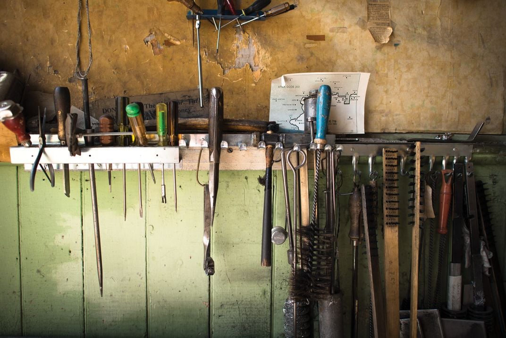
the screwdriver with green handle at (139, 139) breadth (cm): 2.4
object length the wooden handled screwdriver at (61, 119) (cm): 21.6
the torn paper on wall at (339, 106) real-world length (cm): 22.5
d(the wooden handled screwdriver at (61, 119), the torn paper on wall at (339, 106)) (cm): 62.7
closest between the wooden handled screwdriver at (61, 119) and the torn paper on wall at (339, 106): wooden handled screwdriver
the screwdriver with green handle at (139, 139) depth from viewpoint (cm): 91.2
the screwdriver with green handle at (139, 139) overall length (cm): 22.6
